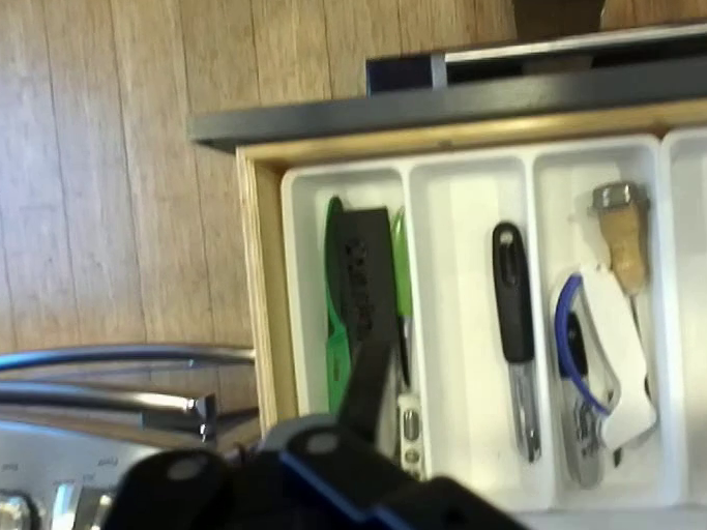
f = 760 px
the point at <18, 176> camera range: 163.7 centimeters
extra camera distance the point at <176, 27> compared to the point at <695, 198>: 99.5 centimeters
distance from the point at <256, 348> to the point at <695, 198>: 34.2 centimeters
point-to-point distance the point at <176, 27>–the point at <543, 88>: 115.6 centimeters
lens-to-point at <256, 348> distance: 56.0 centimeters
measured depth of the point at <690, 325>: 53.8 centimeters
